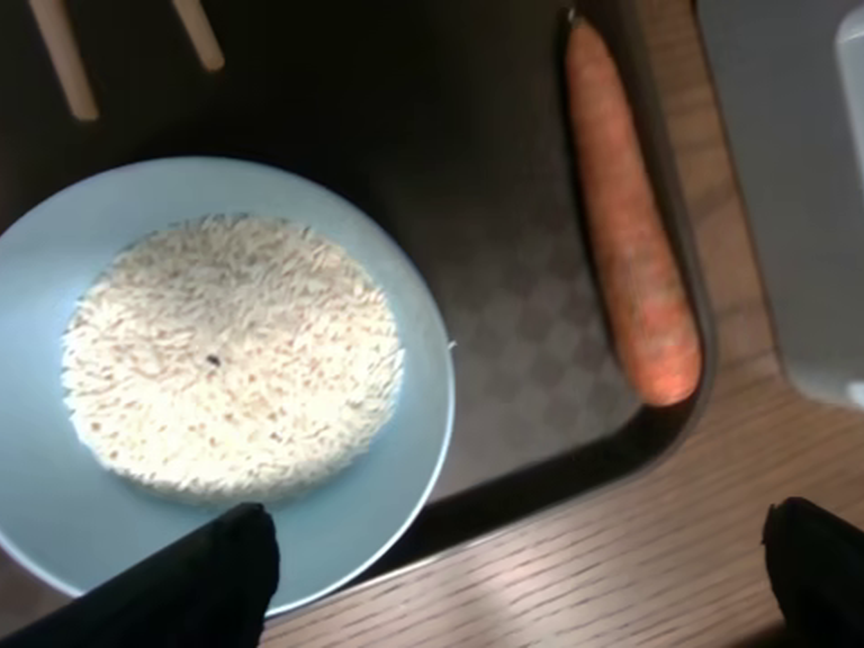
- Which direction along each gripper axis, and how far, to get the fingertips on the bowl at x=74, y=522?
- left: 4.6 inches, down: 1.7 inches, forward: 1.7 inches
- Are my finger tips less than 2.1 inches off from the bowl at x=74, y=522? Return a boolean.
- false
